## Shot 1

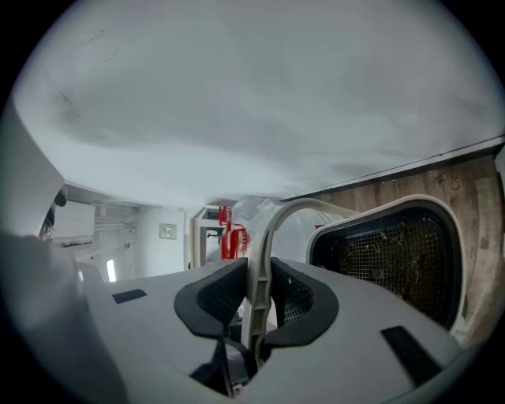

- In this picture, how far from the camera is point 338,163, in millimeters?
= 270
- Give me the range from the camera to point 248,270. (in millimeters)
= 98
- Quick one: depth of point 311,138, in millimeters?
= 197
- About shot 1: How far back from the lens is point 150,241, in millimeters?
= 2538
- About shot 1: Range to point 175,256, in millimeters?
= 2753
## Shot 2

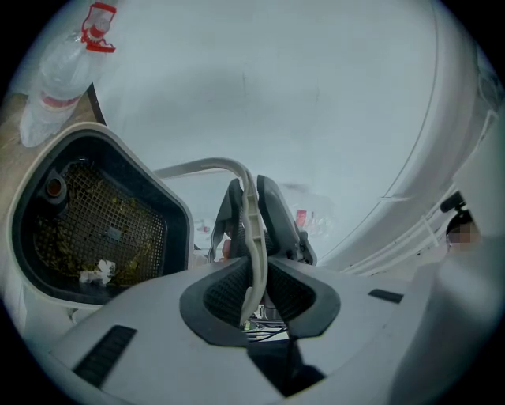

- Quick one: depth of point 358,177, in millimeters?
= 584
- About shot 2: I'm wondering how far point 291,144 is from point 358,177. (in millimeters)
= 494
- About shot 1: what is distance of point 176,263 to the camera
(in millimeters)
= 2744
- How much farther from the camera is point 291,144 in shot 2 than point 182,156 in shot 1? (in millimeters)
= 203
